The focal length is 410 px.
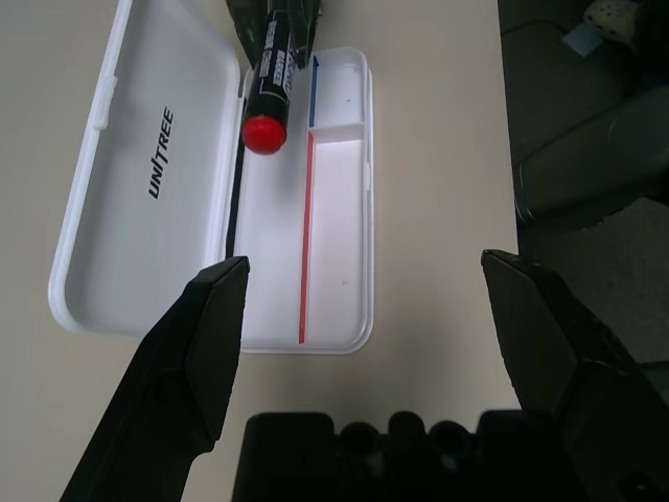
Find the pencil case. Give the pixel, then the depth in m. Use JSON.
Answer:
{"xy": [188, 188], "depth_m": 0.236}

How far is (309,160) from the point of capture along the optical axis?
0.264m

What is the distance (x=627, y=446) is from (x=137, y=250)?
194 mm

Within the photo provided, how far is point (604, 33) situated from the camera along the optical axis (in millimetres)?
1031

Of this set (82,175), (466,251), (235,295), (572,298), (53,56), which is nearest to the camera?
(572,298)

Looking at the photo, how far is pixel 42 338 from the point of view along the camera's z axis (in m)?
0.260

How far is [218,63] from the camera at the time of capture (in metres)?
0.271

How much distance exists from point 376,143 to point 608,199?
0.247 metres

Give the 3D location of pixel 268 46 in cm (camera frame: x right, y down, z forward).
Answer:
(-3.1, -9.8, 19.5)

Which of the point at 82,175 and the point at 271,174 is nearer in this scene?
the point at 82,175

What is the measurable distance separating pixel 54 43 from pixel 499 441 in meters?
0.443

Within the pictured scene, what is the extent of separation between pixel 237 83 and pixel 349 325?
0.181m

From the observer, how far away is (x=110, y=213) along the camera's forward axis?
18.4 cm

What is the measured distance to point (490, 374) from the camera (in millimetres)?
205

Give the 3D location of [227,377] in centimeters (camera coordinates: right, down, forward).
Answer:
(-2.7, 3.1, 10.3)

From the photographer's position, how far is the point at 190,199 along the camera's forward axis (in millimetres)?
237

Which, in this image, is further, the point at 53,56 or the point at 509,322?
the point at 53,56

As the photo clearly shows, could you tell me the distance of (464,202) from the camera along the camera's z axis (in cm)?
23.8
